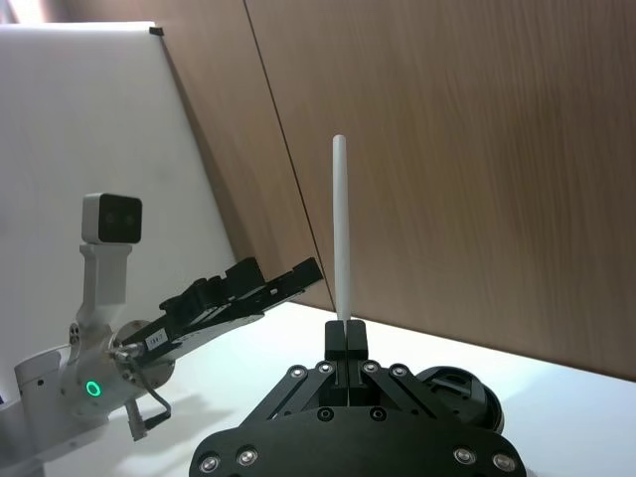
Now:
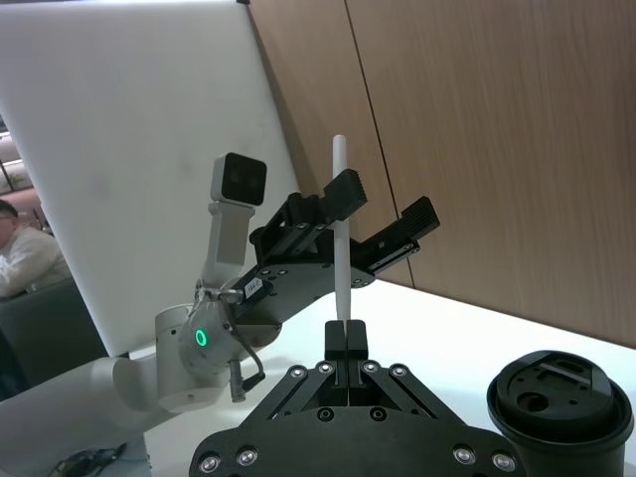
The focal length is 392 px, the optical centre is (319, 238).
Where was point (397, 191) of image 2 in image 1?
[313, 220]
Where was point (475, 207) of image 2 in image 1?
[383, 234]
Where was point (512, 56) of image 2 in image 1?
[403, 102]
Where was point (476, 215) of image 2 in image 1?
[384, 241]
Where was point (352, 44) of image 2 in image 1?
[264, 82]
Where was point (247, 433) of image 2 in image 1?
on the gripper
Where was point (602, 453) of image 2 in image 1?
hidden
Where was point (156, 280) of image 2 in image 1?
[65, 321]
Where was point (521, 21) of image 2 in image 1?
[407, 73]
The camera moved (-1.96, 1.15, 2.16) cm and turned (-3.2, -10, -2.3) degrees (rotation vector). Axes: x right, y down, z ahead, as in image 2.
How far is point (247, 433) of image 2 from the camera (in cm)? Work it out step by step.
Same point in image 1: it moves with the camera, so can't triangulate
Depth by eye: about 10.7 cm
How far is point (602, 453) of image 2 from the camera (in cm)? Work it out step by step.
Same point in image 1: hidden, so can't triangulate
Depth by eye: about 23.6 cm
